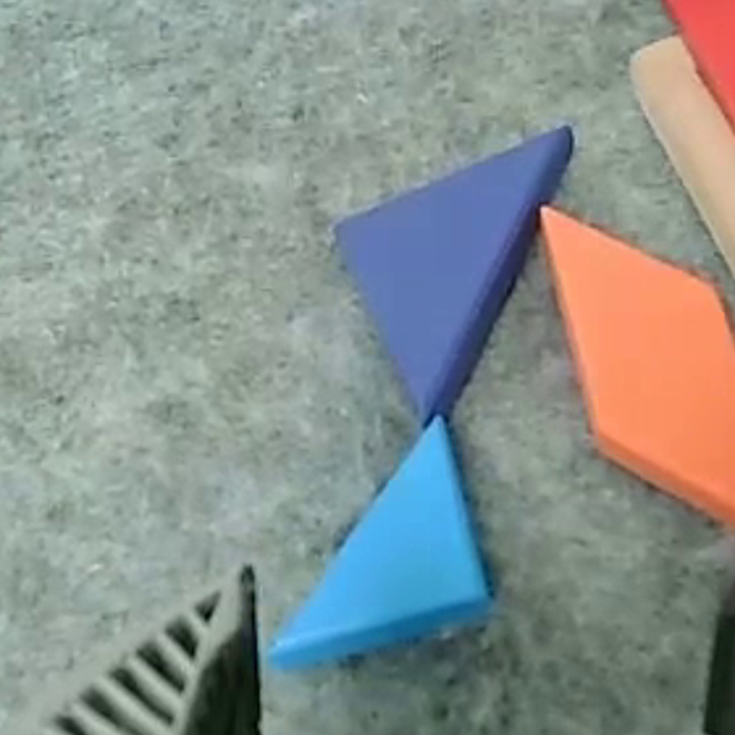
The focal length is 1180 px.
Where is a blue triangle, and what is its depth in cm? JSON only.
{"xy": [395, 557], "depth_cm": 18.1}
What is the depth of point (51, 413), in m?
0.216
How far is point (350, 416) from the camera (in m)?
0.205
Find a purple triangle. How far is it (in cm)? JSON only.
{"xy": [455, 250], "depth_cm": 21.1}
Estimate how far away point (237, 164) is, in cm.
23.9
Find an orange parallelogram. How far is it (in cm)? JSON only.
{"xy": [675, 379], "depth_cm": 19.3}
